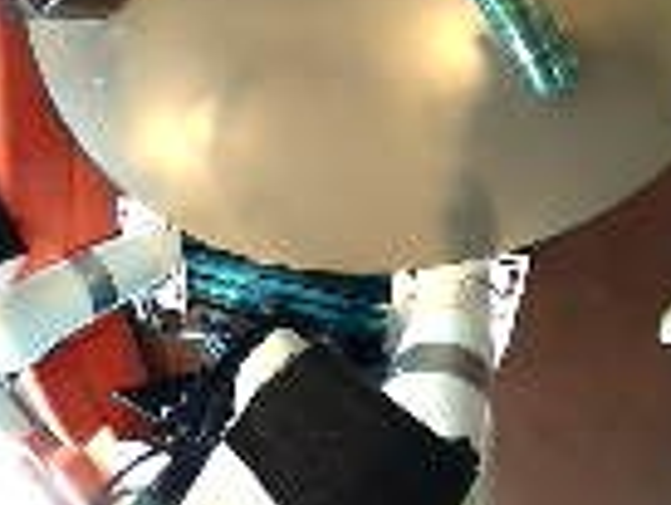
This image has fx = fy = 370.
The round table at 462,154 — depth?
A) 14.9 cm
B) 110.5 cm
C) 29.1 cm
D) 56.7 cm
C) 29.1 cm
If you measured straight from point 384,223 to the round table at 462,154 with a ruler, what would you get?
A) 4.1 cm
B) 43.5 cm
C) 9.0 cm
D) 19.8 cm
C) 9.0 cm
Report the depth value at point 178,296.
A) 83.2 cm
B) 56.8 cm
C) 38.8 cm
B) 56.8 cm
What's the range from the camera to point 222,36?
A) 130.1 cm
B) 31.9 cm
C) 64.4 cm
B) 31.9 cm
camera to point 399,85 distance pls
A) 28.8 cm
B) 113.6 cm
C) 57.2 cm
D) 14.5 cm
A) 28.8 cm
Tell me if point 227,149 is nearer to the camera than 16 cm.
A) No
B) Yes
A) No
